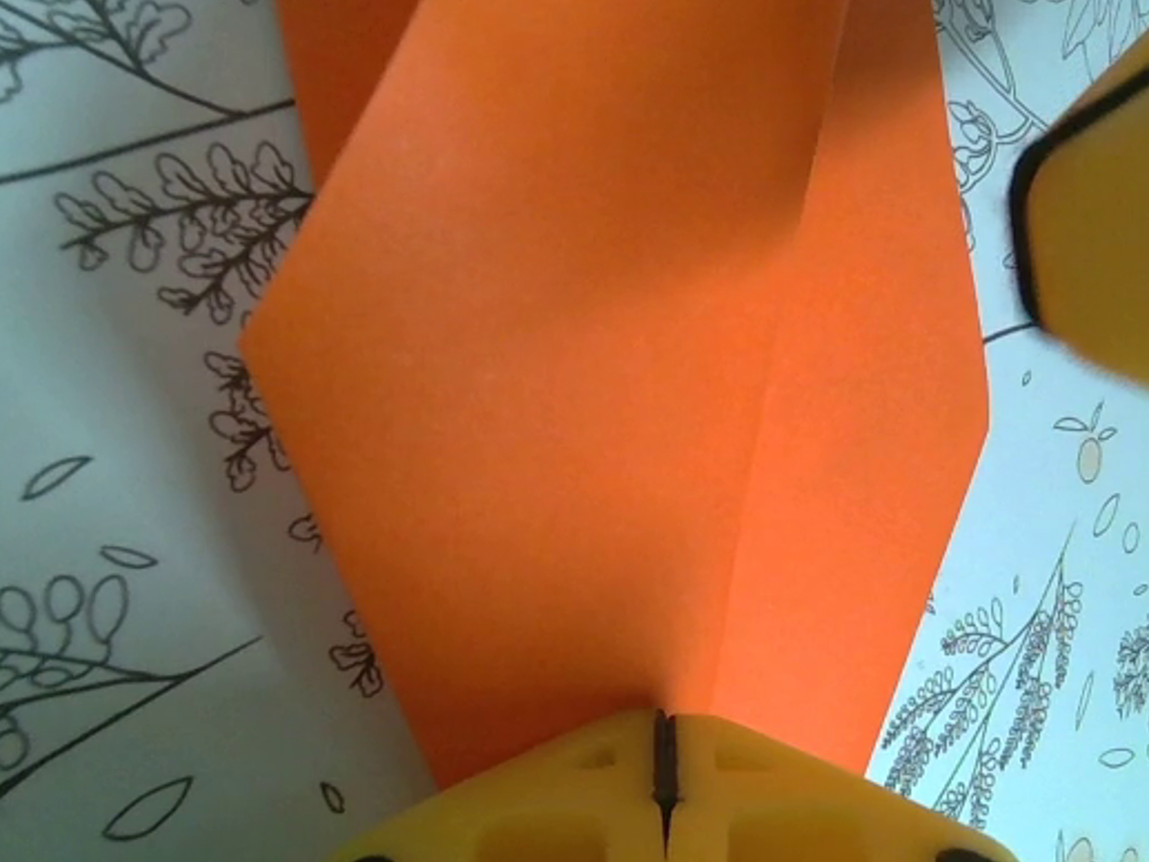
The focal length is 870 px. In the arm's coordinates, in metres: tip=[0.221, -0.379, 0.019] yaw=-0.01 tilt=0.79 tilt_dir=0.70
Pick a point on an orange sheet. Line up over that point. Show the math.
Orange sheet: pixel (612, 341)
Going straight down, the gripper lands at: (641, 748)
Offset right in the picture ≈ -0.010 m
Offset up in the picture ≈ 0.044 m
Picture right, in the arm's axes = (cos(yaw), sin(yaw)) = (cos(-0.01), sin(-0.01)) = (1.000, -0.010)
Picture up, in the arm's axes = (-sin(yaw), cos(yaw)) = (0.010, 1.000)
Move = offset right × picture right + offset up × picture up = -0.010 × (1.000, -0.010) + 0.044 × (0.010, 1.000) = (-0.010, 0.044) m
Goal = tip + move = (0.221, -0.379) + (-0.010, 0.044) = (0.211, -0.335) m
Length of the move = √((-0.010)² + 0.044²) = 0.045 m
Lined up before the move (within 0.02 m)? 0.045 ≥ 0.02, so no
